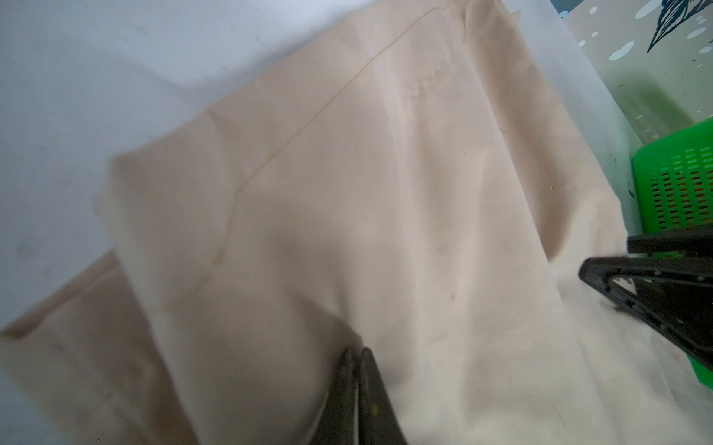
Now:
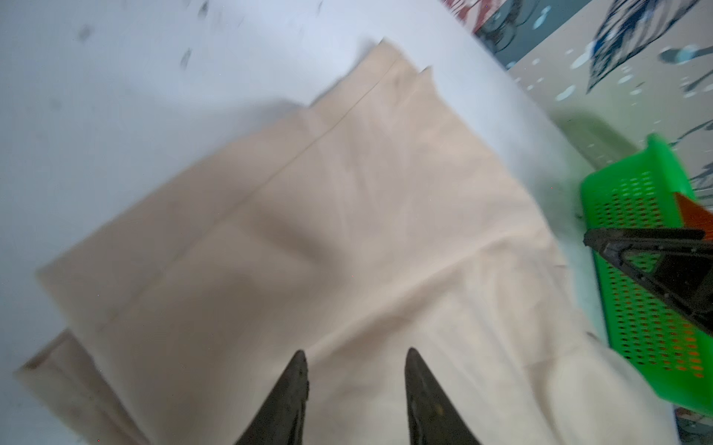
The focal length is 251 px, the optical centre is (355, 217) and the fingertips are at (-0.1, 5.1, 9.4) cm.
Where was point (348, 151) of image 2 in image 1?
[416, 73]
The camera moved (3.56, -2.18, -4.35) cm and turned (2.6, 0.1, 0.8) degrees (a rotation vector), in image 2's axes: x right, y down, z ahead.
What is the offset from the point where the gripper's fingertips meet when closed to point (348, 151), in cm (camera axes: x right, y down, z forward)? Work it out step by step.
Match in image 1: (416, 73)
Lens distortion: small
With the camera's turn undone = (416, 73) rotated by (-2.6, -0.1, -0.8) degrees = (412, 87)
Parallax in x = 412 - 348 = 64 px
Pixels from centre = 412 - 355 = 57 px
Depth = (focal length * move right - pixels from centre * move ahead) / parallax = (251 * 3.56 - 57 * (-4.35)) / 64 = (893.56 - (-247.95)) / 64 = 1141.51 / 64 = 17.8 cm
Right of the camera ~ -0.4 cm
Down from the camera ~ -4.4 cm
From the fingertips = (right, down, depth) - fingertips = (-0.4, -4.4, 17.8) - (-0.1, 5.1, 9.4) = (-0.3, -9.5, 8.4) cm
Between the fingers? no
